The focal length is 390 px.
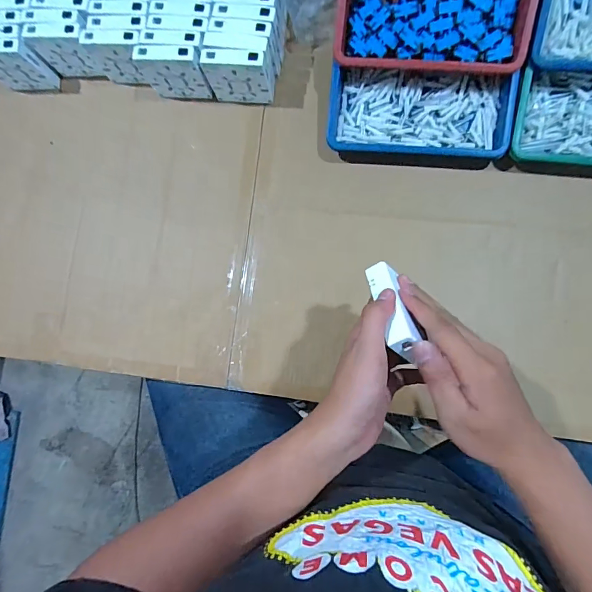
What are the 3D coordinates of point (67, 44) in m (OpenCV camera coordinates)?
(-0.323, -0.355, 0.550)

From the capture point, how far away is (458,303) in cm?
52.8

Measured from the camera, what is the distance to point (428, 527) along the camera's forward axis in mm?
298

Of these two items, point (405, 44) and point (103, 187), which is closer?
point (405, 44)

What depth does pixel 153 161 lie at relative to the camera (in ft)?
2.002

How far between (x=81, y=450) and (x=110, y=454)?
0.339 ft

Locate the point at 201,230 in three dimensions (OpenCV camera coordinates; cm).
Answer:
(-14.2, -9.8, 58.3)

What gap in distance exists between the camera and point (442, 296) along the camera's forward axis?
1.745 feet

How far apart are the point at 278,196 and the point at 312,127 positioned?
11.4 cm

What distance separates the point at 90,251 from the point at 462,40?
23.29 inches

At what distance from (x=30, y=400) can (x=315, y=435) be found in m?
1.423

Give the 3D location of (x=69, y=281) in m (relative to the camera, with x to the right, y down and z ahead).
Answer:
(-0.346, -0.022, 0.597)

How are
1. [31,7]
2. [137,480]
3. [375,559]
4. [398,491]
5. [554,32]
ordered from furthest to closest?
[137,480] > [31,7] > [554,32] > [398,491] > [375,559]

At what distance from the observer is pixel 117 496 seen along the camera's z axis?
4.225 feet

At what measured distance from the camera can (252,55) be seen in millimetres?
502

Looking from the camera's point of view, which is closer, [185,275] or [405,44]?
[405,44]

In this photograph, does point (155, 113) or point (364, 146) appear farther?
point (155, 113)

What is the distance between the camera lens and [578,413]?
0.492 meters

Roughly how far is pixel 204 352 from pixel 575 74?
0.613 m

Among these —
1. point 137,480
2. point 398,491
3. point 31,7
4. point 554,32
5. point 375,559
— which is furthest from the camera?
point 137,480

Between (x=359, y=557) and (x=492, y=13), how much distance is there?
1.943ft

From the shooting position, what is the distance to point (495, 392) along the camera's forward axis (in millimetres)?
305

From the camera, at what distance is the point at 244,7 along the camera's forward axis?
50.7 cm
